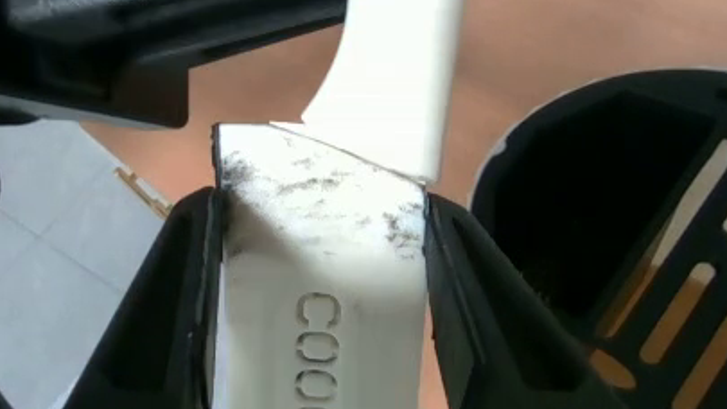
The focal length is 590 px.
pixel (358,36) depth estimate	121 mm
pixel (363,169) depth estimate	124 mm
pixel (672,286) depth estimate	220 mm
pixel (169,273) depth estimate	98 mm
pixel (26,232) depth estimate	1072 mm
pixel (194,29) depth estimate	136 mm
